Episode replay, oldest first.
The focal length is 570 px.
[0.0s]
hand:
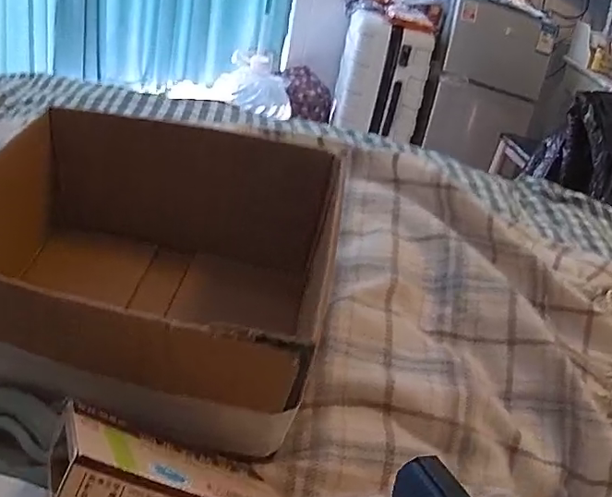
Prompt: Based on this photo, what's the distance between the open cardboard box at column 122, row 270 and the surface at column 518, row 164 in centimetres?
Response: 147.2

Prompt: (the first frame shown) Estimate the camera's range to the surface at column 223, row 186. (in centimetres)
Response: 40.7

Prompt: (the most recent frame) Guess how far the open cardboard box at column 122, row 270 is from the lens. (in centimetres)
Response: 40.8

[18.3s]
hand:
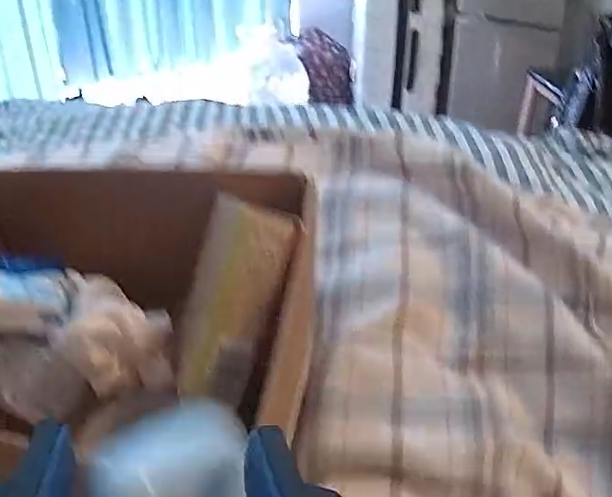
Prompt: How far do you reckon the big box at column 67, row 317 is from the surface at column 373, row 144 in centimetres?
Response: 30.0

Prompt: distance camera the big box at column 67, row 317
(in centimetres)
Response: 27.5

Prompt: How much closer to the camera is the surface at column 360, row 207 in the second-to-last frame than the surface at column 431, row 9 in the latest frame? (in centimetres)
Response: 117.2

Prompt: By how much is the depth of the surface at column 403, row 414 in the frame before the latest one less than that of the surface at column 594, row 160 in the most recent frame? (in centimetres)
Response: 19.5

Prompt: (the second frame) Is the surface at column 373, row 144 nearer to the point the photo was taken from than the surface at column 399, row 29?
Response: Yep.

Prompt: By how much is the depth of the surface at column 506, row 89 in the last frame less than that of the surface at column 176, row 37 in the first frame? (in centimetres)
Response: 39.6

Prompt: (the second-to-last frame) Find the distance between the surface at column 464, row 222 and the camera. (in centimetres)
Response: 50.3

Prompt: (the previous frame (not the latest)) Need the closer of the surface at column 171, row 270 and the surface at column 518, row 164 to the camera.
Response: surface at column 171, row 270

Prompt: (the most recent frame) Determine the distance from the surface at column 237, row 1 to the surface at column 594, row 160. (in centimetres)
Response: 192.9

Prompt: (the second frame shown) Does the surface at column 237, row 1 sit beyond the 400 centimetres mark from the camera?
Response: Nope.

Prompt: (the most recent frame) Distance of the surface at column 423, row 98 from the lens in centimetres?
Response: 188.1

